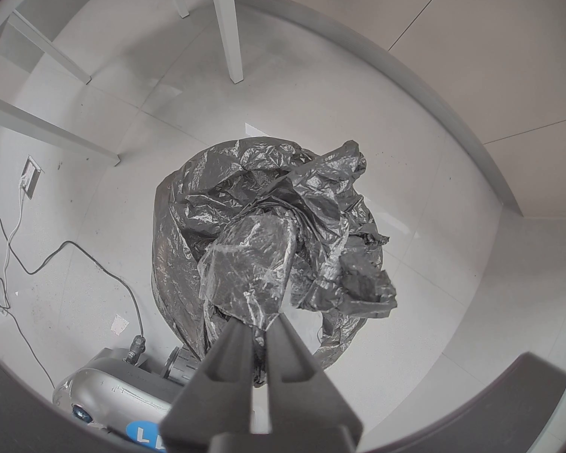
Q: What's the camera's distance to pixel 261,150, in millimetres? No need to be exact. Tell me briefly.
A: Around 142 mm.
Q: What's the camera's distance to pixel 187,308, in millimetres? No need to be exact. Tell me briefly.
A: Around 135 mm.
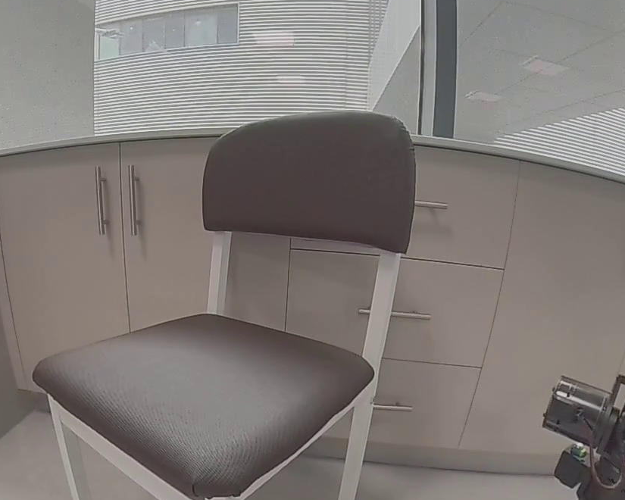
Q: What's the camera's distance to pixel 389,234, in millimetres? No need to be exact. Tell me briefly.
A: Around 569 mm.
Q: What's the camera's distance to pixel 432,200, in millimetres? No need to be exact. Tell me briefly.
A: Around 784 mm.
